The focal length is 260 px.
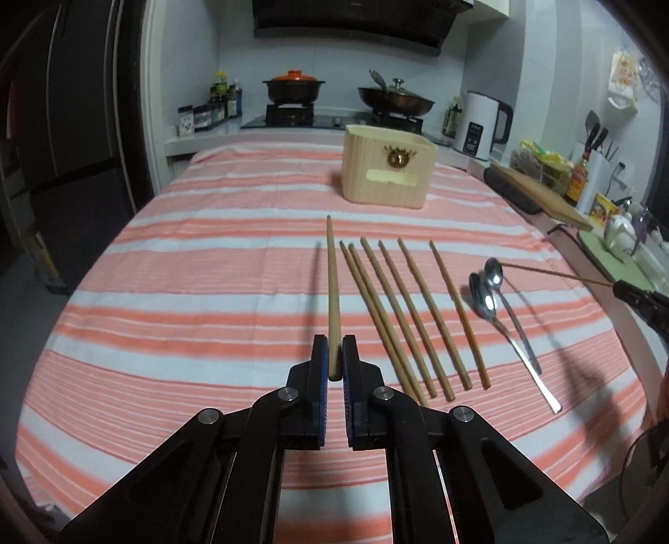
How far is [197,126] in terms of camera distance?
2.346ft

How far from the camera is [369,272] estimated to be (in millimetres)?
307

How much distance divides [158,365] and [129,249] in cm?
22.7

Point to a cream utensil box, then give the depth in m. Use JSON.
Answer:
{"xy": [387, 167], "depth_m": 0.406}

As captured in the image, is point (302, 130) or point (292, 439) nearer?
point (292, 439)

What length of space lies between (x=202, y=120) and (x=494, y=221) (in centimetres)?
95.0

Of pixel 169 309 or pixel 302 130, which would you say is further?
pixel 302 130

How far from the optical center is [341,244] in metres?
0.342

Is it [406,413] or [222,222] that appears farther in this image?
[222,222]

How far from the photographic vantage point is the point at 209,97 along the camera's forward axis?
0.861 meters

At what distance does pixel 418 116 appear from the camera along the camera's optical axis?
856 mm

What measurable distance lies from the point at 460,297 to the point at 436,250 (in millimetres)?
89

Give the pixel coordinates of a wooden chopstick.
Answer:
[333,292]

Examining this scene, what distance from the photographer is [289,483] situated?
0.435 ft

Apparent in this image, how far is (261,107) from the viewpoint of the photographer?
1.064m

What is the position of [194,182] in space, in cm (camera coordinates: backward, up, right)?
(-49.1, 21.0, -30.8)

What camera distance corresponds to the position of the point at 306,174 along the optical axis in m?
0.536

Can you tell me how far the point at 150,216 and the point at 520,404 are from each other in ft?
1.962

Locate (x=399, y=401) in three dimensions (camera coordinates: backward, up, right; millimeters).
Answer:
(-68, -37, 20)
